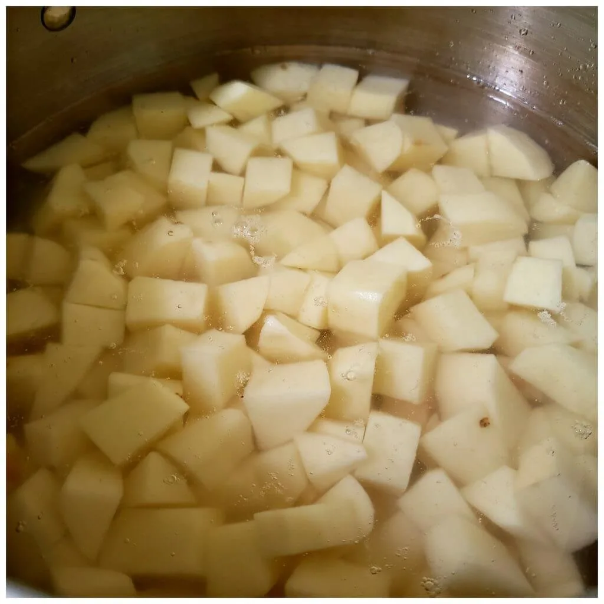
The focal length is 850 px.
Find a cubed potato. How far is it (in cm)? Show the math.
Location: (159, 542)
Edges: (101, 552), (221, 523)
Apparent size = √((221 − 101)² + (552 − 523)²) = 123 px
Physical size ≈ 3.7 cm
Depth = focal length × physical size / apparent size = 850 × 3.7 / 123 = 25.6 cm
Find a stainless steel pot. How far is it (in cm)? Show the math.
Location: (383, 41)
Edges: (10, 62), (594, 75)
Apparent size = √((594 − 10)² + (75 − 62)²) = 584 px
Physical size ≈ 25.2 cm
Depth = focal length × physical size / apparent size = 850 × 25.2 / 584 = 36.7 cm
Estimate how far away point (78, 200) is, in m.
0.319
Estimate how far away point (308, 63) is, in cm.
38.3
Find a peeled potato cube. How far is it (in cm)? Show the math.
Location: (133, 421)
Edges: (92, 440), (179, 397)
Apparent size = √((179 − 92)² + (440 − 397)²) = 97 px
Physical size ≈ 3.1 cm
Depth = focal length × physical size / apparent size = 850 × 3.1 / 97 = 27.2 cm
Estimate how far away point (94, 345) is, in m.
0.288
